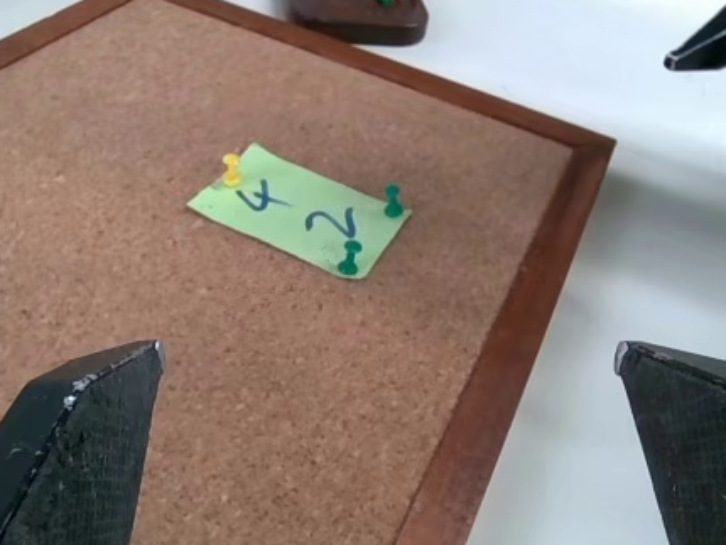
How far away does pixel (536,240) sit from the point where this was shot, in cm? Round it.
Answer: ~29 cm
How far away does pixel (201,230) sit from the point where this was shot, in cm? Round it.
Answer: ~26 cm
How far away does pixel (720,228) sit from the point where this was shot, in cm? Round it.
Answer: ~33 cm
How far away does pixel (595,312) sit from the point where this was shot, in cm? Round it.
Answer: ~28 cm
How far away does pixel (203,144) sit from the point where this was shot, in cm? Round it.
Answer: ~30 cm
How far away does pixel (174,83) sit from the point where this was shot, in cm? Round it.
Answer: ~33 cm
